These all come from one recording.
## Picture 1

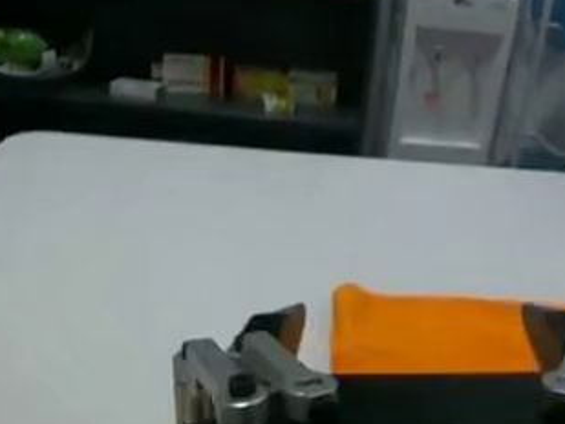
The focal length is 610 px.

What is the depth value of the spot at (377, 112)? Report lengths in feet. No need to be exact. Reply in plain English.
That's 6 feet.

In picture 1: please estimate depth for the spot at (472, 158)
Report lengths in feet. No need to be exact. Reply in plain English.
Maybe 5 feet.

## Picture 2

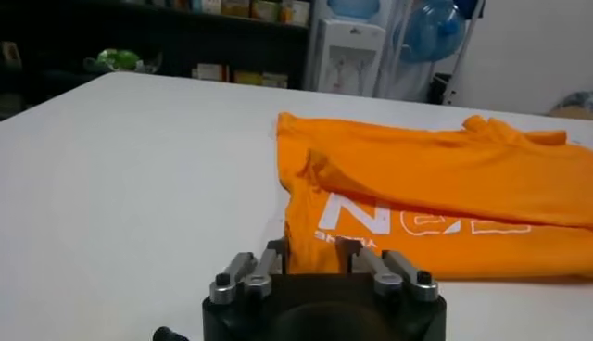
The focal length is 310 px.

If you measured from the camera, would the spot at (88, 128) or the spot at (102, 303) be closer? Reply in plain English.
Pretty sure it's the spot at (102, 303).

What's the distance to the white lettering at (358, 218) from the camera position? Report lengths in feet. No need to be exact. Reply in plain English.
About 1 foot from the camera.

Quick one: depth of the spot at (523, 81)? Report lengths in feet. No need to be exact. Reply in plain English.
I'd estimate 6 feet.

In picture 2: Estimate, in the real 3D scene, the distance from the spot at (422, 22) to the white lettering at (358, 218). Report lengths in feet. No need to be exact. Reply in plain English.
My estimate is 5 feet.

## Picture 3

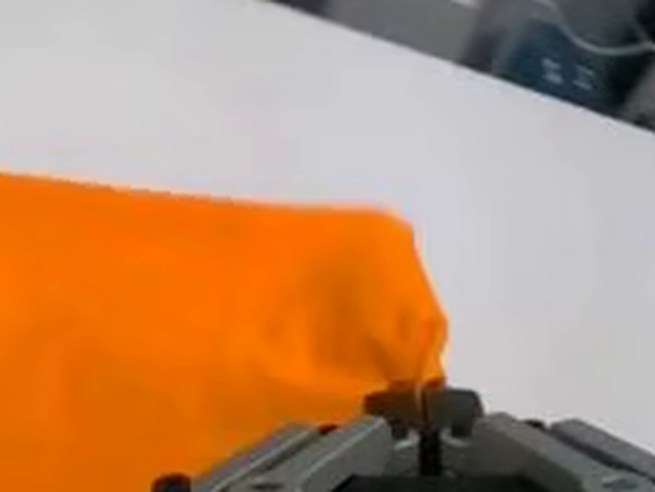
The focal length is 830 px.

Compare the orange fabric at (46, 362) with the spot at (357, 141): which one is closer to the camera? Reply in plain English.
The orange fabric at (46, 362), it seems.

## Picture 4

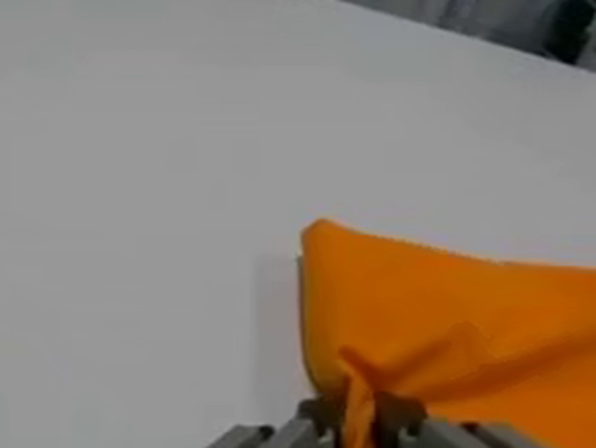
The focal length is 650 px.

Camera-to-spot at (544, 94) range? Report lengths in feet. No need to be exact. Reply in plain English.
That's 2 feet.

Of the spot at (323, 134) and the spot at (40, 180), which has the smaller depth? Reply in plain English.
Should be the spot at (40, 180).

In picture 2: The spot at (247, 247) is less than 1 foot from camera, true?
yes

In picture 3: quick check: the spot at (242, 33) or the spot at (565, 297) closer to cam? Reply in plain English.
The spot at (565, 297) is nearer the lens.

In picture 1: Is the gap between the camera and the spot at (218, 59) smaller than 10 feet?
yes

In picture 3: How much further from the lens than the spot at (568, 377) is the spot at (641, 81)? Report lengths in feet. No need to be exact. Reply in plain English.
The spot at (641, 81) sits 4 feet further back.

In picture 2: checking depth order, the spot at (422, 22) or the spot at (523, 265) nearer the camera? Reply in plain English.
The spot at (523, 265) is the nearer one.

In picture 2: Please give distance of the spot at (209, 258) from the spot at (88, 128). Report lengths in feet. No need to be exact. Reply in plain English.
About 1 foot.

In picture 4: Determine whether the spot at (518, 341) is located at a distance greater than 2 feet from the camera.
no

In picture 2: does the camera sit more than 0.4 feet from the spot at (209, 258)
yes

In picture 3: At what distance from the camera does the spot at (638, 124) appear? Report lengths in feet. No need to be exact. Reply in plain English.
Its depth is about 7 feet.

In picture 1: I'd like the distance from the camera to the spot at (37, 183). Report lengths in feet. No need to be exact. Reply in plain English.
Somewhere near 2 feet.

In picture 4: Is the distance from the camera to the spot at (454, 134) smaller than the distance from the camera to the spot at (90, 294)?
no

